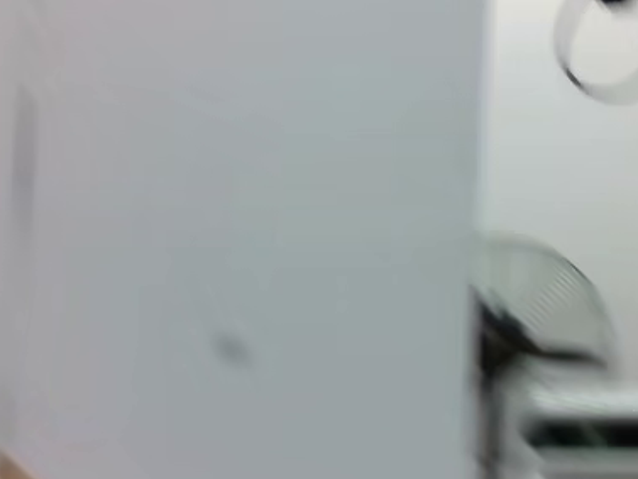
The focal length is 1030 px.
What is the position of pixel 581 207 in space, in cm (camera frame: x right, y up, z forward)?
(58.5, 7.1, 234.5)

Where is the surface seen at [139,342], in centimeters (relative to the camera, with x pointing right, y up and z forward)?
(-15.8, -9.1, 90.2)

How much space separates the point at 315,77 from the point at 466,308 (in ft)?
0.77

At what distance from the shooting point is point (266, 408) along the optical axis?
34.57 inches

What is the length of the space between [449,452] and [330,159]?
0.864 ft

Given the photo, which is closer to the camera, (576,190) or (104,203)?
(104,203)

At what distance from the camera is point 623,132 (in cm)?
233.7

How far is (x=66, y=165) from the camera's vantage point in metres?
0.92

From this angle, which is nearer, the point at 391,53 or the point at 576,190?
the point at 391,53

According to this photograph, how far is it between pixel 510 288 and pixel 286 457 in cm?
157.6

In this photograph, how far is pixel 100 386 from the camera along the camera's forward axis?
906 mm

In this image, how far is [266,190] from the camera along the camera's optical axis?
2.909 feet

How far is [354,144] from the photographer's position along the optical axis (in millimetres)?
874

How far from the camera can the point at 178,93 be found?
2.973ft

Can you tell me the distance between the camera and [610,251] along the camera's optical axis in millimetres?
2330

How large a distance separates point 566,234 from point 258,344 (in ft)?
5.21

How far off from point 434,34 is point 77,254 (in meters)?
0.36

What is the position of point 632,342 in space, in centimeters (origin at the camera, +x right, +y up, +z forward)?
(68.7, -22.8, 231.2)

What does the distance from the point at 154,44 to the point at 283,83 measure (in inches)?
4.87

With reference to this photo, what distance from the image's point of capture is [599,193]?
92.11 inches
